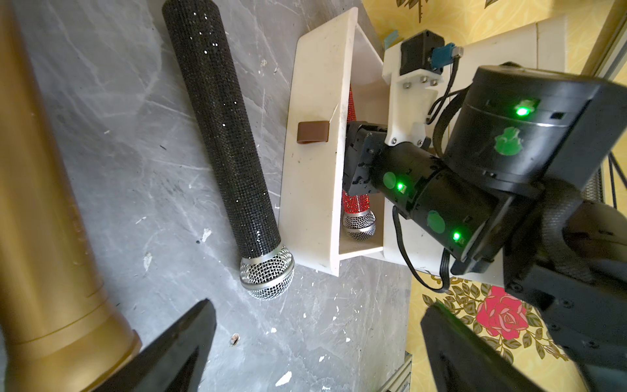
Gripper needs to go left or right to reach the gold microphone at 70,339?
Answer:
left
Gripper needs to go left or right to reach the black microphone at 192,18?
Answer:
left
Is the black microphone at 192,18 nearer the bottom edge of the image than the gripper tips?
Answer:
no
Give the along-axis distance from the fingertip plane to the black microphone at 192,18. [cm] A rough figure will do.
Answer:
13 cm
